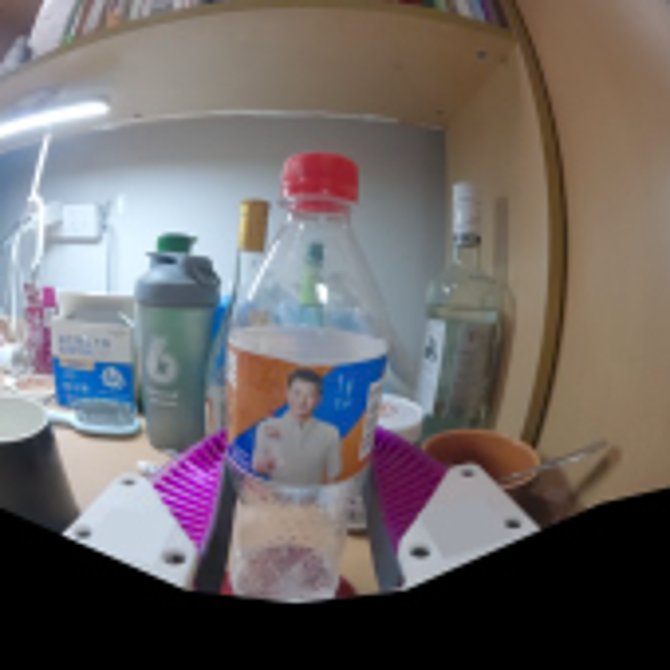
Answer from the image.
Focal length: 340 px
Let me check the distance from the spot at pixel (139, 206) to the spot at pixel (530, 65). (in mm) 706 millimetres
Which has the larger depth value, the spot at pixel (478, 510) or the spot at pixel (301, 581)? The spot at pixel (301, 581)
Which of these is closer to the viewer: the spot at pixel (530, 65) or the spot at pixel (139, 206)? The spot at pixel (530, 65)
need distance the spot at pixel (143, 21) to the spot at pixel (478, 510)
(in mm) 441 millimetres
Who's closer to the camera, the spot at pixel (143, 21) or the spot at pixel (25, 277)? The spot at pixel (143, 21)
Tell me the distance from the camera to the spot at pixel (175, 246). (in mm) 404 millimetres
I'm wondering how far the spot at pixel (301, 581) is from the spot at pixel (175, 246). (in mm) 411 millimetres
